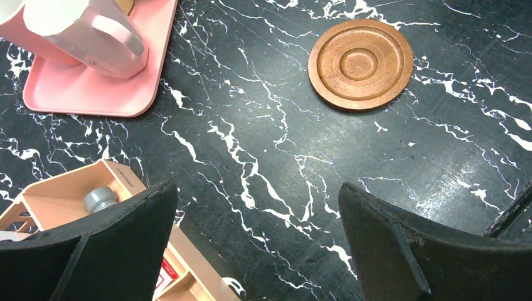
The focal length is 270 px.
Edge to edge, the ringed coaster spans 10.8 cm.
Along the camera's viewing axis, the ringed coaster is 29.8 cm out.
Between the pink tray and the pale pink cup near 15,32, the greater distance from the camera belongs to the pink tray.
